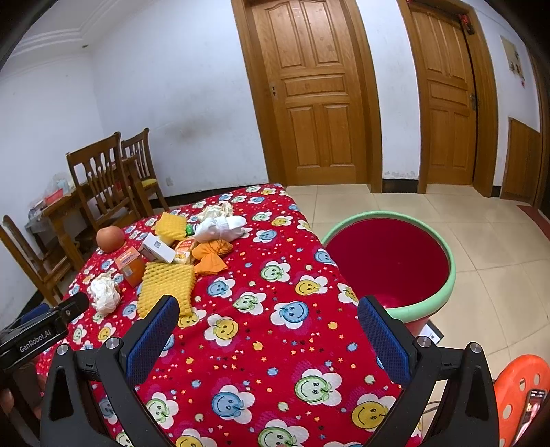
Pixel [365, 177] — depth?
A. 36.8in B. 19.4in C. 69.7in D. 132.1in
C.
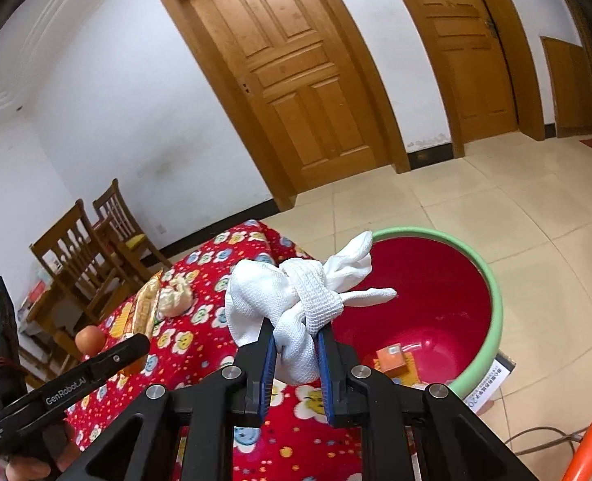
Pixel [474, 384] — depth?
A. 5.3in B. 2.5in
A.
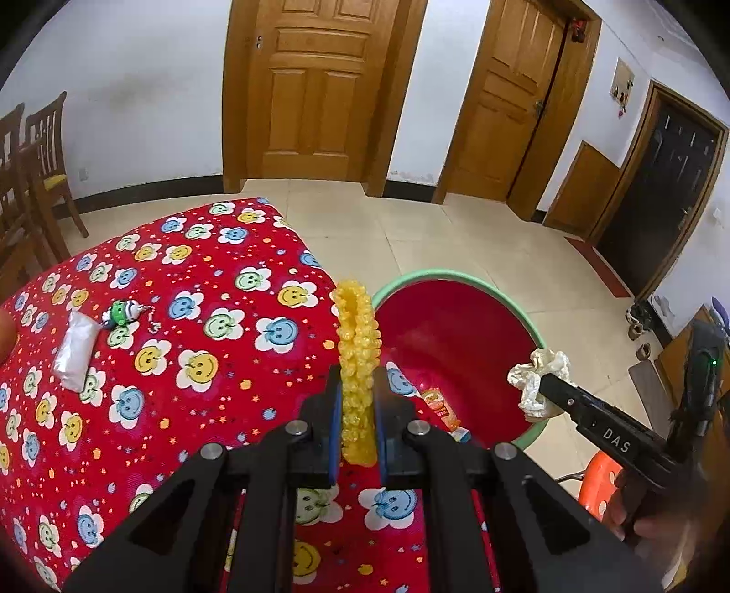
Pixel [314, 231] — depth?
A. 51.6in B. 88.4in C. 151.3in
A.
